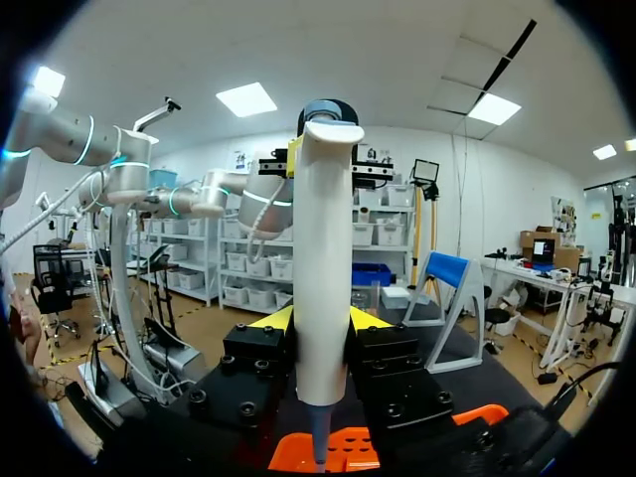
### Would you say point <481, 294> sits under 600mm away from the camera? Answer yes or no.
yes

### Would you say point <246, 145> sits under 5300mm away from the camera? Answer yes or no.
yes

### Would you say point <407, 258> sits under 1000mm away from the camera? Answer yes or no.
no

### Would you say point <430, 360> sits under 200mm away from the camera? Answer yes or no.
no

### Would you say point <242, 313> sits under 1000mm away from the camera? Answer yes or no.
no

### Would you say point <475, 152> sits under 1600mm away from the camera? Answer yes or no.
no

